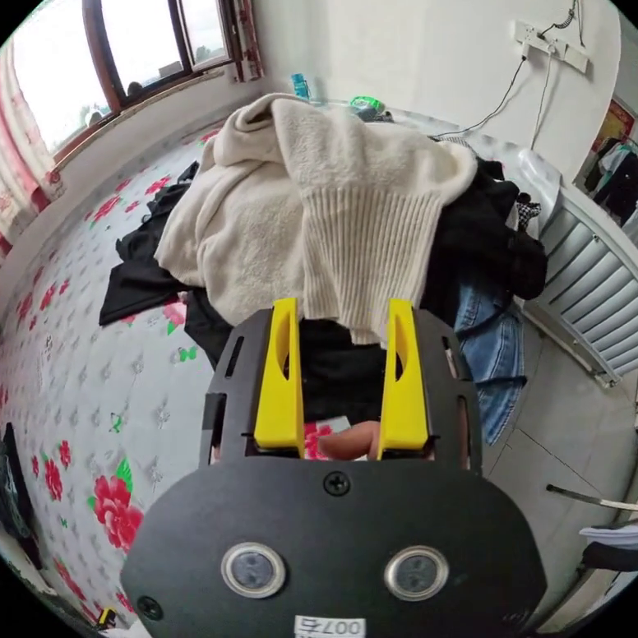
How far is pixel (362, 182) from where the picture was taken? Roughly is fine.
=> It's roughly 0.18 m from the lens.
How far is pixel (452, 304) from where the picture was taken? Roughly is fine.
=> It's roughly 0.18 m from the lens.
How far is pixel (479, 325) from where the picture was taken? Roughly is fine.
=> It's roughly 0.16 m from the lens.
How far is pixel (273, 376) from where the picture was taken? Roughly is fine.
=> It's roughly 0.08 m from the lens.
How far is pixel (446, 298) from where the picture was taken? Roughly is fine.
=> It's roughly 0.19 m from the lens.
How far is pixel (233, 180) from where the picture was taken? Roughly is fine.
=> It's roughly 0.27 m from the lens.
